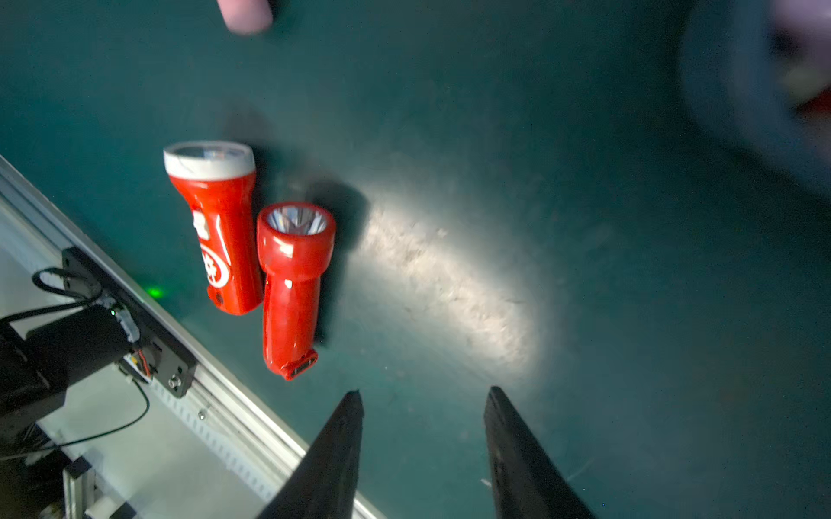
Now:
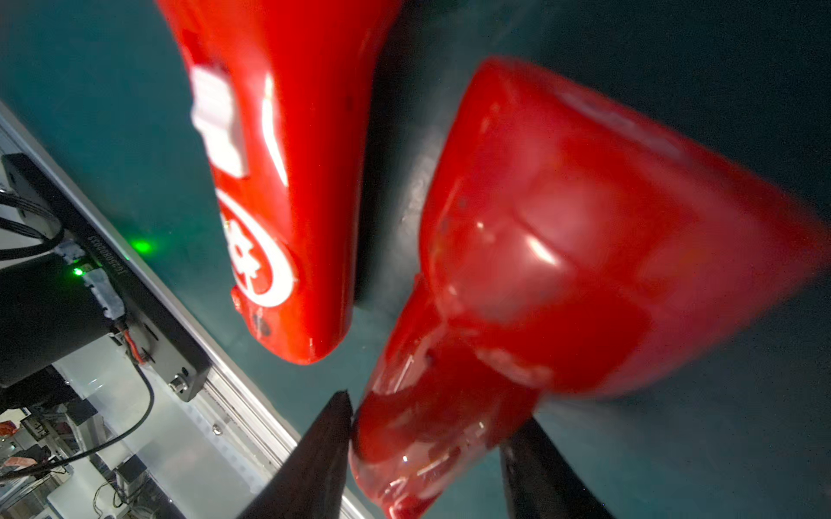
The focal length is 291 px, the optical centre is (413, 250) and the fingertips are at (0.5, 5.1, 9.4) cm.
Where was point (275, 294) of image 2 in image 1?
[222, 281]
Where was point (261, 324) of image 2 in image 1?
[218, 297]
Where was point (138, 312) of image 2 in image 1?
[150, 335]
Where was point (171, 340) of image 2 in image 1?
[171, 348]
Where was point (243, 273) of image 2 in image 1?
[210, 274]
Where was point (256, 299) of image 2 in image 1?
[215, 285]
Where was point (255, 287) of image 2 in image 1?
[215, 279]
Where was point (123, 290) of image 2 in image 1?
[140, 322]
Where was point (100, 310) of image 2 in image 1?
[125, 336]
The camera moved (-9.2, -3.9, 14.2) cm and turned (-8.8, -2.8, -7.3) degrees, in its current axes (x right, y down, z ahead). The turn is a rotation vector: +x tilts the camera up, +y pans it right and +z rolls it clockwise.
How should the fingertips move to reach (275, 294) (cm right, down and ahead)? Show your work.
In image 1: (222, 281)
Lens distortion: small
Corrected for the turn = (222, 281) rotated by (8.8, 2.8, 7.3) degrees = (242, 213)
Shift in y = 213 − 294 = -81 px
Pixels from centre = 213 − 250 = -37 px
Depth = (focal length × move down − pixels from centre × move ahead) ÷ shift = (291 × (-3.9) − (-37) × 14.2) ÷ (-81) = (-1134.9 − (-525.4)) ÷ (-81) = -609.5 ÷ (-81) = 7.5 cm
Right of the camera = (x − centre x) × depth ÷ focal length = (275 − 413) × 7.5 ÷ 291 = -3.6 cm
Down from the camera = (y − centre y) × depth ÷ focal length = (294 − 250) × 7.5 ÷ 291 = 1.1 cm
Offset = (right, down, depth) − fingertips = (-3.6, 1.1, 7.5) − (0.5, 5.1, 9.4) = (-4.1, -4.0, -1.9) cm
Between the fingers? no
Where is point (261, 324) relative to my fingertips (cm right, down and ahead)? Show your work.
In image 1: (218, 297)
Lens distortion: small
Corrected for the turn = (218, 297) rotated by (8.8, 2.8, 7.3) degrees = (238, 228)
Shift in y = 228 − 324 = -96 px
Pixels from centre = 228 − 250 = -22 px
Depth = (focal length × move down − pixels from centre × move ahead) ÷ shift = (291 × (-3.9) − (-22) × 14.2) ÷ (-96) = (-1134.9 − (-312.4)) ÷ (-96) = -822.5 ÷ (-96) = 8.6 cm
Right of the camera ≈ -4.4 cm
Down from the camera ≈ 2.0 cm
Offset = (right, down, depth) − fingertips = (-4.4, 2.0, 8.6) − (0.5, 5.1, 9.4) = (-4.9, -3.1, -0.8) cm
Between the fingers? no
